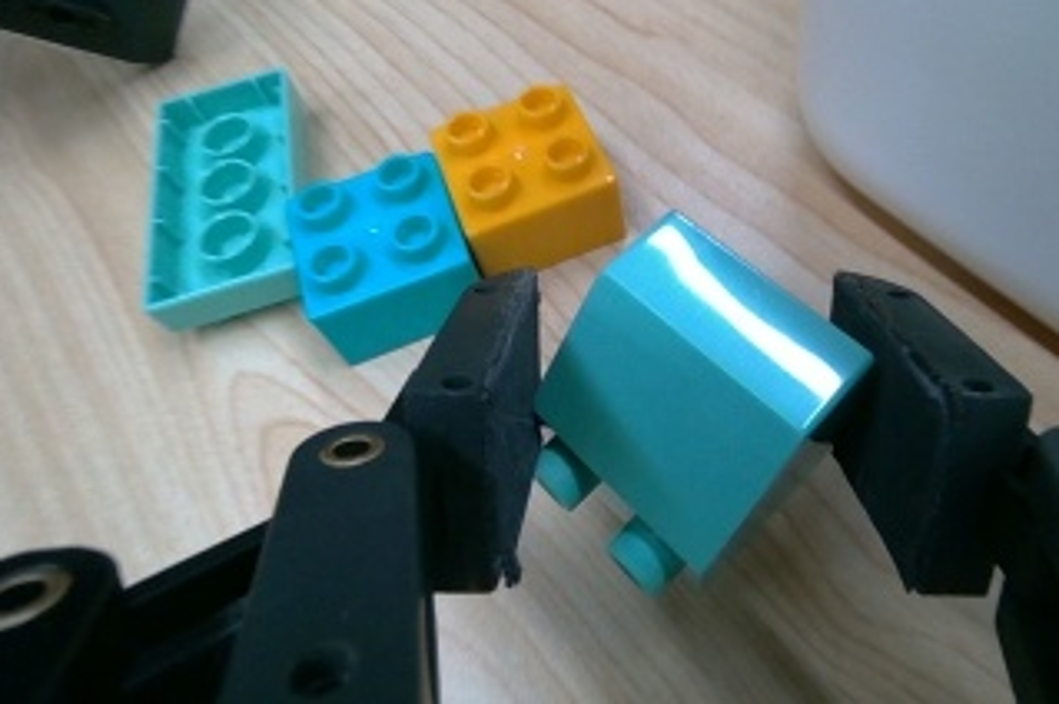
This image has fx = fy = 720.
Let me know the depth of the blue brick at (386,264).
13.5 centimetres
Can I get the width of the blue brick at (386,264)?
3.1 centimetres
